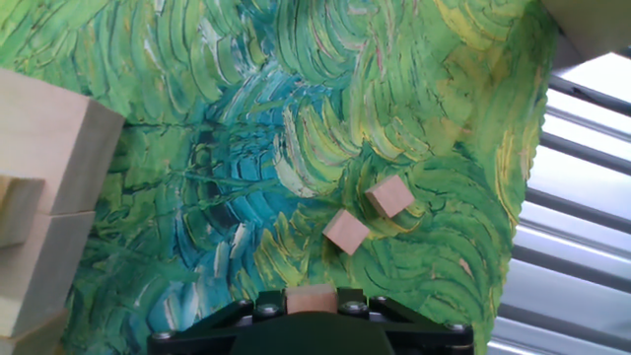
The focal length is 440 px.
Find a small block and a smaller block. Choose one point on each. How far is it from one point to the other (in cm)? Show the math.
Small block: pixel (21, 188), depth ≈ 19.2 cm
Smaller block: pixel (390, 197), depth ≈ 27.4 cm
Gap in the image plane ≈ 17.2 cm
Depth gap = 27.4 - 19.2 = 8.2 cm
Straight-line distance = sqrt(gap in the image plane^2 + depth gap^2) = sqrt(17.2^2 + 8.2^2) = 19.1 cm
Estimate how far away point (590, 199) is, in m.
0.314
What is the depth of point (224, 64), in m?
0.280
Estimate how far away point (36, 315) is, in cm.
22.7
